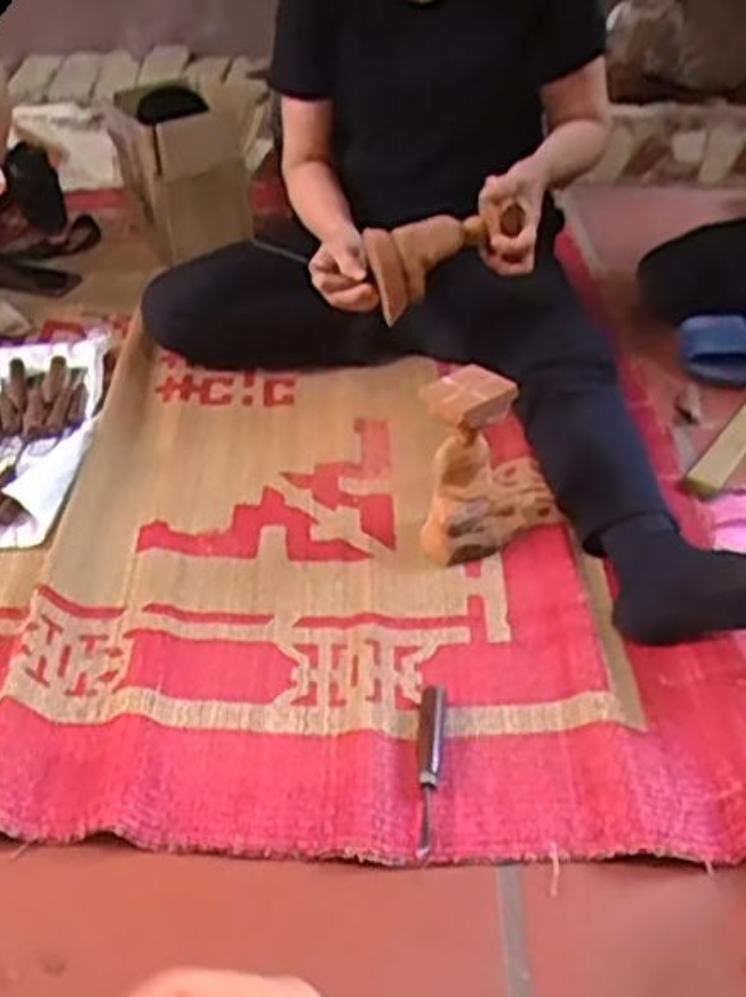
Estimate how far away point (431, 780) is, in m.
0.83
